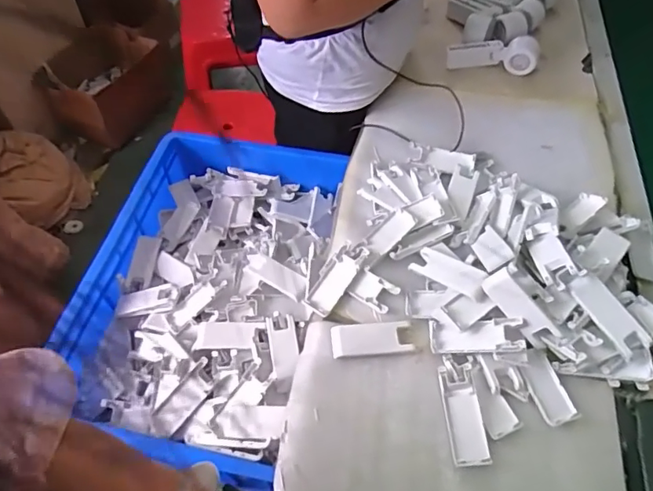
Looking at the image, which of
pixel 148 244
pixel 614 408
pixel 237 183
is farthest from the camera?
pixel 237 183

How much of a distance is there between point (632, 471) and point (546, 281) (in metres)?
0.217

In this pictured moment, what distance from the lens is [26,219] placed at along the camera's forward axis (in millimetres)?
1474

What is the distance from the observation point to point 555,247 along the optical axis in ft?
2.071

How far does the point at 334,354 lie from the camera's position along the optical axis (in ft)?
2.066

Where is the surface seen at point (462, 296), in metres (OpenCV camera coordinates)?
(0.166, 0.061, 0.626)

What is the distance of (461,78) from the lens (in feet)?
3.075

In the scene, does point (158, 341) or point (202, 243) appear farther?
point (202, 243)

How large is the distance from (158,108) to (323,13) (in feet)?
3.948

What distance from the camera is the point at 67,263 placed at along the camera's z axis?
5.077 feet

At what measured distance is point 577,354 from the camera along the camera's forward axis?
0.589 m

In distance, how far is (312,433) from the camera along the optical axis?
604mm

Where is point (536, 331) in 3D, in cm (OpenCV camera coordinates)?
(24.5, 9.9, 60.4)

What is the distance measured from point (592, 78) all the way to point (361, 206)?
54.2 centimetres

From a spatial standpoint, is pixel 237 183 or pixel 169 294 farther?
pixel 237 183

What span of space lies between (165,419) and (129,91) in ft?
4.453

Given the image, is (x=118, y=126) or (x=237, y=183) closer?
(x=237, y=183)

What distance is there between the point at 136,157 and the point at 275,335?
117.0 centimetres

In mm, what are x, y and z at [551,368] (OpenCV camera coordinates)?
(265, 144, 614)

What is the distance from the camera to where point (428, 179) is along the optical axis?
75.7 cm

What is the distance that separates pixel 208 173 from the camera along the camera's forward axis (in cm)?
93.6

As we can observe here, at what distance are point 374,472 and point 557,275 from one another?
312 millimetres

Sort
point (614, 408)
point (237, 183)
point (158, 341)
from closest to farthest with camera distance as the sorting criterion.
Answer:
1. point (614, 408)
2. point (158, 341)
3. point (237, 183)
